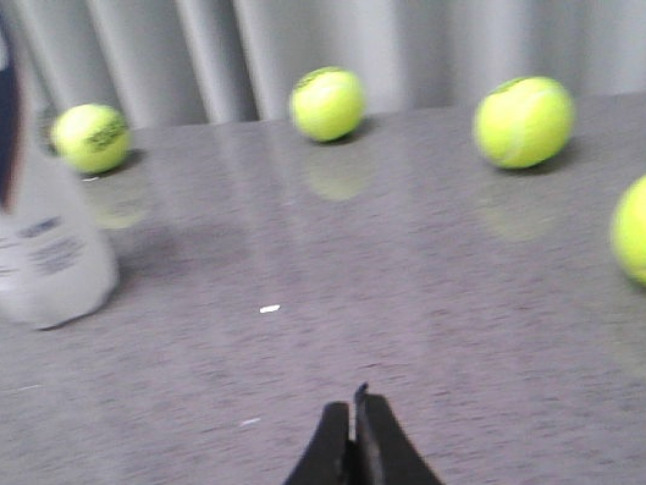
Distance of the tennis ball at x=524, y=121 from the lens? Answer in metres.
About 0.43 m from the camera.

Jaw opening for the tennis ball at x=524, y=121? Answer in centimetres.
7 cm wide.

